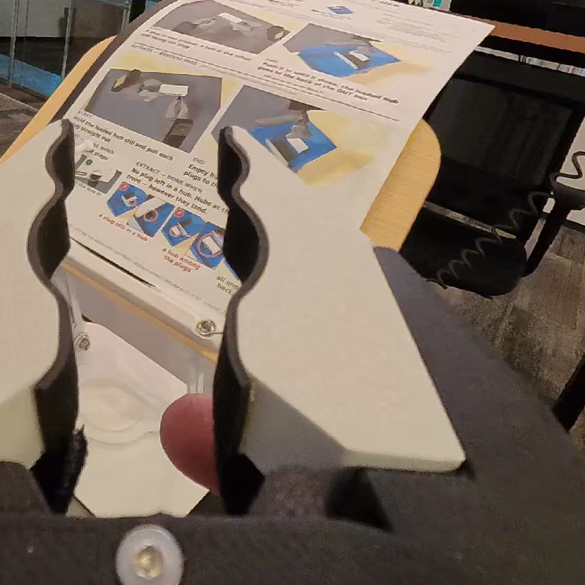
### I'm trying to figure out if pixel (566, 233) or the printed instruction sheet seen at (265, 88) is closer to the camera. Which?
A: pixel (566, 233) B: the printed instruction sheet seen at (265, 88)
B

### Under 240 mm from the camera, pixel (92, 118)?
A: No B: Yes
A

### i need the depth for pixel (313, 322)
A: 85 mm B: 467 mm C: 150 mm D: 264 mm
A

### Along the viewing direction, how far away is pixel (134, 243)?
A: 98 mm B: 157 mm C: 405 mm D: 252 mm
C

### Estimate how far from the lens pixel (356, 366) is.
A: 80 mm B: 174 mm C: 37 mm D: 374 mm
A

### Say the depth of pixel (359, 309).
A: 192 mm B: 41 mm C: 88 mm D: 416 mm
C

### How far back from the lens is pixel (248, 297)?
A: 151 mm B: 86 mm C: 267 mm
B

